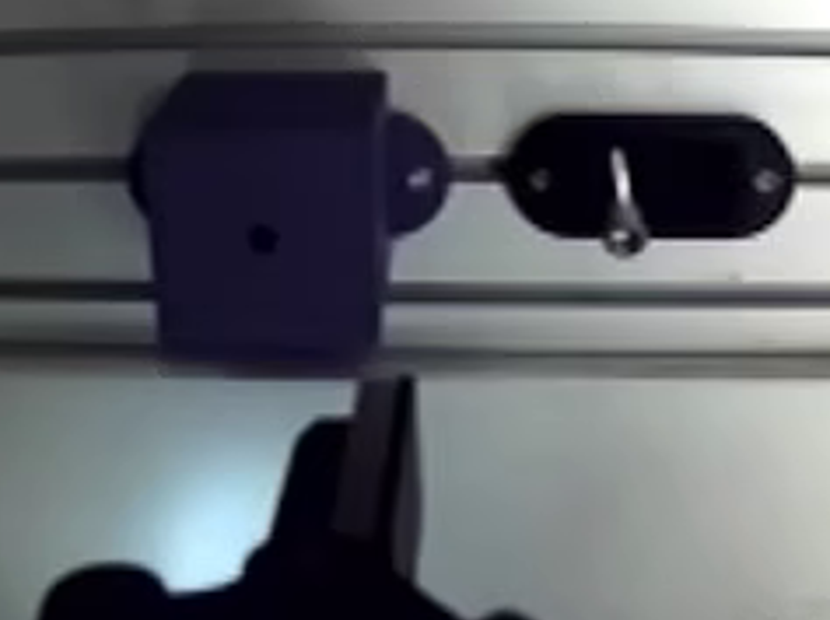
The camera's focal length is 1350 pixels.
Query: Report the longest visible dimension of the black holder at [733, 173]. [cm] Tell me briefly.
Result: 10.8 cm.
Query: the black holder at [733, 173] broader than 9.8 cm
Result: no
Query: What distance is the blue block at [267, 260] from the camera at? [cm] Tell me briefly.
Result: Close to 43.1 cm.
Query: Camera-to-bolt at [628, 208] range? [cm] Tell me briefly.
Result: Somewhere near 45.4 cm.
